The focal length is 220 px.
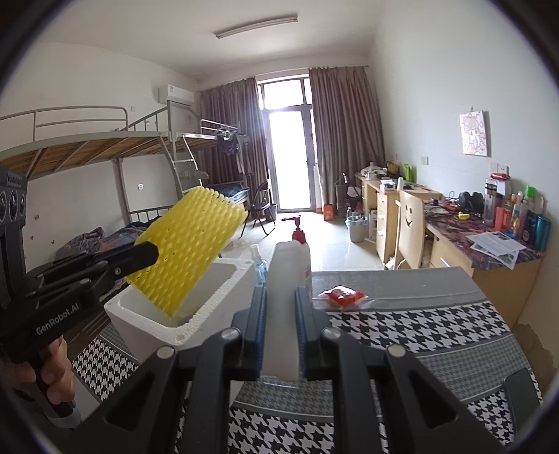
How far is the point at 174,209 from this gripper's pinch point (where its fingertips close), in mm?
117

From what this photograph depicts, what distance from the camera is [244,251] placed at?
265.0 cm

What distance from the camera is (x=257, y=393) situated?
0.25 meters

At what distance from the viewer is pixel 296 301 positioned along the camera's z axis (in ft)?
0.35

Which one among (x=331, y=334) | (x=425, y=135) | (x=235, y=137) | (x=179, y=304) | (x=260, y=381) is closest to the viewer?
(x=331, y=334)

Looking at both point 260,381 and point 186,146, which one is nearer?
point 260,381

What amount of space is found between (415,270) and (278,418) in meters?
0.50

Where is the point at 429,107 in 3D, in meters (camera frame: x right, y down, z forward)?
(1.385, -1.213, 1.345)

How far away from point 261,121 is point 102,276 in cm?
397.6

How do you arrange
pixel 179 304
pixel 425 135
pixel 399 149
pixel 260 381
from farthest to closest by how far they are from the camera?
1. pixel 399 149
2. pixel 425 135
3. pixel 260 381
4. pixel 179 304

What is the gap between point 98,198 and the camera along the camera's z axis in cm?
175.9

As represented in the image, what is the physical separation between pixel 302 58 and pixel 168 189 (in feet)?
10.85

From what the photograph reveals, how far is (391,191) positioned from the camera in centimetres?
160.8

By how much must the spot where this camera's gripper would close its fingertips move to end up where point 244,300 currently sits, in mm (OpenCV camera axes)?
(-49, 48, 147)

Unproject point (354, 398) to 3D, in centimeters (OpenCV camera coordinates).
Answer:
(2.1, 4.5, 4.5)

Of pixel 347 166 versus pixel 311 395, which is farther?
pixel 347 166

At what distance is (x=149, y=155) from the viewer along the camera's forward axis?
2.52 meters

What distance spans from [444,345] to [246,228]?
333.9 centimetres

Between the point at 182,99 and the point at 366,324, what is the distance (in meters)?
4.03

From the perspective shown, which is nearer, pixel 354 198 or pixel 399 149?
pixel 399 149

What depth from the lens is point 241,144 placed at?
339.8 centimetres

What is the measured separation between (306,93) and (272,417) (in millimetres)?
4221

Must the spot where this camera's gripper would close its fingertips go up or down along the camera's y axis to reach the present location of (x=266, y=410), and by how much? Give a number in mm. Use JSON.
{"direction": "down", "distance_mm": 203}

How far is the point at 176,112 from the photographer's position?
2.98 metres

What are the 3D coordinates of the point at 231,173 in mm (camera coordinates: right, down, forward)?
(-914, -1228, 3862)

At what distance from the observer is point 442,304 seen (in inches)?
14.08

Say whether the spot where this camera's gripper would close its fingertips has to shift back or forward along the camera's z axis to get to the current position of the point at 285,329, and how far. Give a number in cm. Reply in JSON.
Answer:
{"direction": "back", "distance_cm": 2.2}
